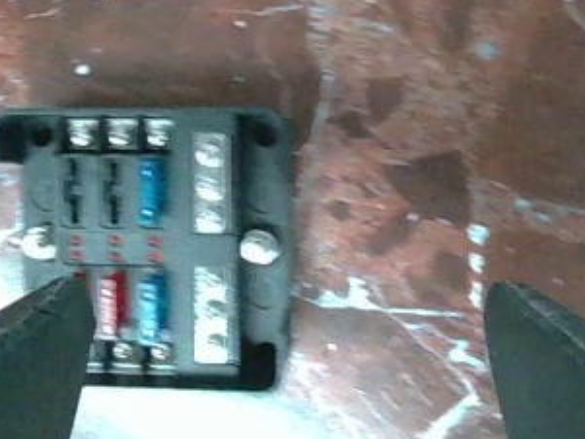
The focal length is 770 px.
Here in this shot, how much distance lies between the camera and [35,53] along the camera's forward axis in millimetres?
253

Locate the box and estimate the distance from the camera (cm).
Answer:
(179, 249), 23.1 cm

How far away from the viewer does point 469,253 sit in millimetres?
248

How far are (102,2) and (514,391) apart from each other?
188 millimetres

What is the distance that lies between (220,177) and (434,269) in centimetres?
7.7

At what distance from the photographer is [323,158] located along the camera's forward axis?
0.815ft

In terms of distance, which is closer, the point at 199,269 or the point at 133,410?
the point at 199,269

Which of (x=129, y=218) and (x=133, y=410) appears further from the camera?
(x=133, y=410)

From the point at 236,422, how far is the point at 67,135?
0.11 m

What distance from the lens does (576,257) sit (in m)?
0.24

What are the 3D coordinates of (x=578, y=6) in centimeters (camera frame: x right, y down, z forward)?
(8.9, -6.7, 23.6)

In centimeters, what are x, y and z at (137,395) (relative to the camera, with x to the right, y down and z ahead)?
(-5.3, 6.0, 26.3)

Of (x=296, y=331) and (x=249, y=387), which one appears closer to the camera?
(x=249, y=387)

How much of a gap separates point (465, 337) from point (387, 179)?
58 mm

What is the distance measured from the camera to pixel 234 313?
0.760ft

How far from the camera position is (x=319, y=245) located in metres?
0.25

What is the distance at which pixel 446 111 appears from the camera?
0.798ft

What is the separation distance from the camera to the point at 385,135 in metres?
0.25
